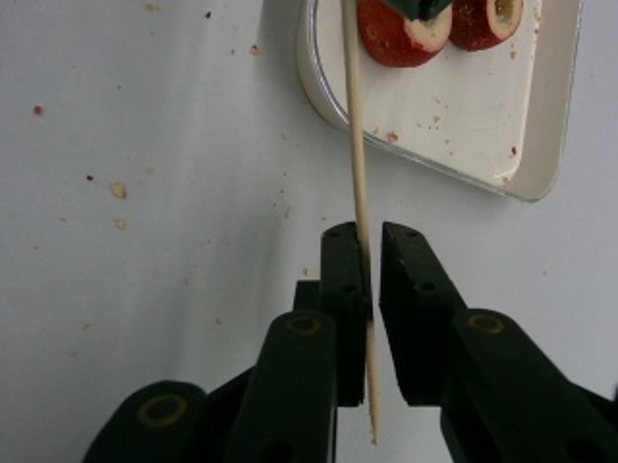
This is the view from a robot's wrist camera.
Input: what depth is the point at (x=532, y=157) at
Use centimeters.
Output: 19.9 cm
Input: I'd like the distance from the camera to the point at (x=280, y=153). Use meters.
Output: 0.130 m
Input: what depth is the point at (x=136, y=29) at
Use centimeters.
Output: 10.4 cm
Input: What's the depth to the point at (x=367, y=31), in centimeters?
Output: 13.4 cm
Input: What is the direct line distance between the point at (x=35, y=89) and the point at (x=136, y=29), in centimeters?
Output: 2.7 cm
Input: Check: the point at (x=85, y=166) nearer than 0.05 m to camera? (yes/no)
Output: no
